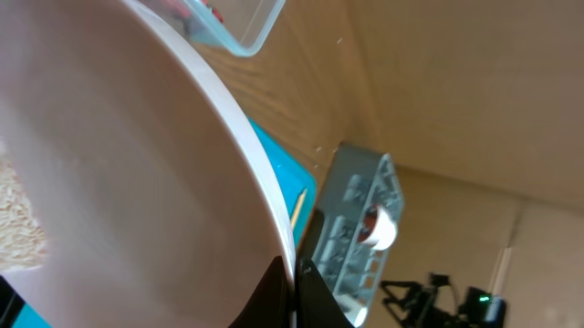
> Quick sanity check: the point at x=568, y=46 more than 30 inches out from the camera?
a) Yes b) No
b) No
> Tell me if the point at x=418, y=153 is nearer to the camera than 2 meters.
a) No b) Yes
b) Yes
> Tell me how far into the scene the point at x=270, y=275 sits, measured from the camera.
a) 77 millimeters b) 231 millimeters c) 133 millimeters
a) 77 millimeters
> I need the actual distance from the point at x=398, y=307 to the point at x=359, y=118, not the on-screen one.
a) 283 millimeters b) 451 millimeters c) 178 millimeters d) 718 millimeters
b) 451 millimeters
